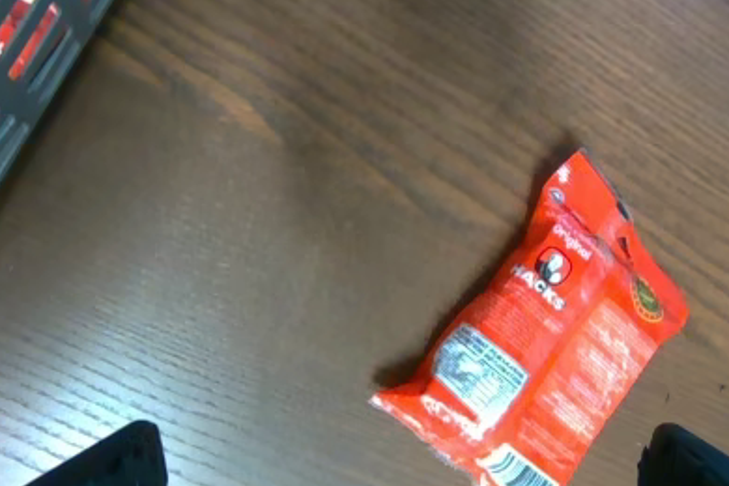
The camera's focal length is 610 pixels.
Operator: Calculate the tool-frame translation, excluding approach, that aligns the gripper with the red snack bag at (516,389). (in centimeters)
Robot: right 5.6, then down 11.8
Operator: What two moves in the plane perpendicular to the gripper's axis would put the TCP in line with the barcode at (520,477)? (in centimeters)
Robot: right 6.0, then down 16.2
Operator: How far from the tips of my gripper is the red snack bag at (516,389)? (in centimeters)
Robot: 20.6
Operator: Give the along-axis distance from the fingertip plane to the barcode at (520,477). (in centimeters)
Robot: 14.5
